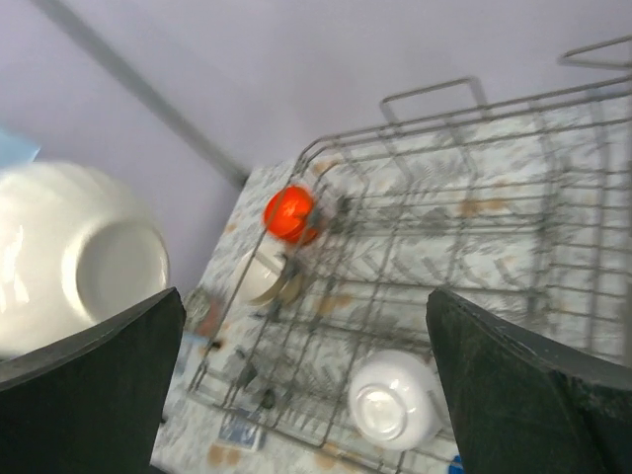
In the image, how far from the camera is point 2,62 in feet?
2.464

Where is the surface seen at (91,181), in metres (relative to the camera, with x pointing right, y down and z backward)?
(-0.110, -0.027, -0.205)

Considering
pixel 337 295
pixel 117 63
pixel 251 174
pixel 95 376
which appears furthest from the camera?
pixel 251 174

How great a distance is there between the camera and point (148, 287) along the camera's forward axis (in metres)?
0.216

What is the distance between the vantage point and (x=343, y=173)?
35.32 inches

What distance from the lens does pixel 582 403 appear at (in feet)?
0.213

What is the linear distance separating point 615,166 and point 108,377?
0.674 meters

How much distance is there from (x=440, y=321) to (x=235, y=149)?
3.298 ft

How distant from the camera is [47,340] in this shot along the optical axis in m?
0.181

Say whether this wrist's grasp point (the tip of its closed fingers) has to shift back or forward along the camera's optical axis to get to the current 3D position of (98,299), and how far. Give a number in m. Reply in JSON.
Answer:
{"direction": "forward", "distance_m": 0.042}

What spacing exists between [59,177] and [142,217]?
0.041 metres

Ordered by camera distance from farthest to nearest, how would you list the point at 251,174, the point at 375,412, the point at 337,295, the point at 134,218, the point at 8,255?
the point at 251,174 > the point at 337,295 > the point at 375,412 > the point at 134,218 > the point at 8,255

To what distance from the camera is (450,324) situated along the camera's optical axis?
0.124 m

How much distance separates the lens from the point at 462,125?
2.474 ft

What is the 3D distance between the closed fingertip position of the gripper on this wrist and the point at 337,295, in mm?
585

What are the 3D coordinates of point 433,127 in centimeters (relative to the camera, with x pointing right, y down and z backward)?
(20.5, -19.2, -75.9)

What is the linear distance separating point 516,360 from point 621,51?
2.261 ft

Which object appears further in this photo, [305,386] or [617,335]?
[305,386]

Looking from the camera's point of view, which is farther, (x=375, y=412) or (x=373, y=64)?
(x=373, y=64)

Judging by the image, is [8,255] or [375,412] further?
[375,412]

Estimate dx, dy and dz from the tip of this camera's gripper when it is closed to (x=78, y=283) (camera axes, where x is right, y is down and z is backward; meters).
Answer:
(-0.100, 0.000, -0.034)

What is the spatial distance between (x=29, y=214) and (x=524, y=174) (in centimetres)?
64.9

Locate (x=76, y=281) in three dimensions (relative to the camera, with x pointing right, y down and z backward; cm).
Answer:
(-10.4, 2.0, -18.2)

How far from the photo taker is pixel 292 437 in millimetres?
624

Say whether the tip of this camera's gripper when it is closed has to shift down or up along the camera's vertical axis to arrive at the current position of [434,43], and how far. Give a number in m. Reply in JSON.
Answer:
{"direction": "up", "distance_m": 0.318}

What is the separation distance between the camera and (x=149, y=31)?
2.648ft

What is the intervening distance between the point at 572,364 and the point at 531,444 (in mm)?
17
